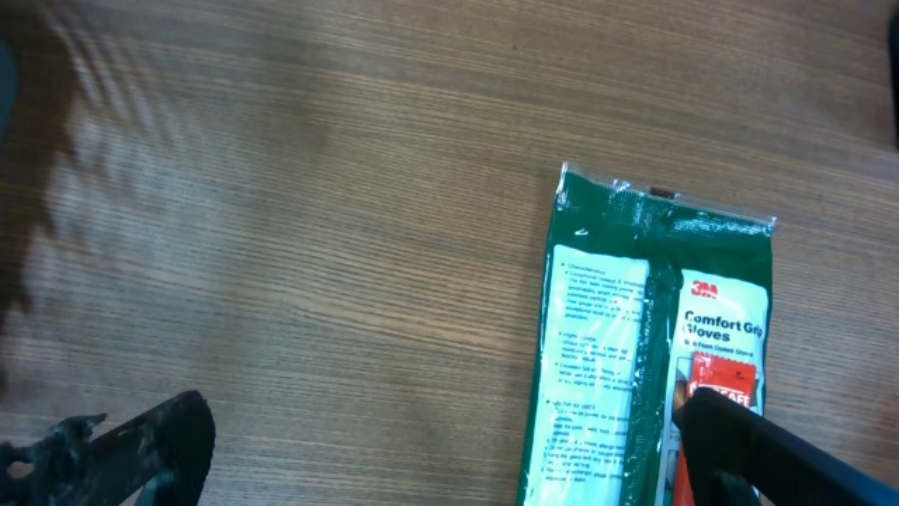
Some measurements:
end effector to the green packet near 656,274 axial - 0.14 m
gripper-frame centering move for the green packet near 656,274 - right: 0.11 m, then down: 0.04 m
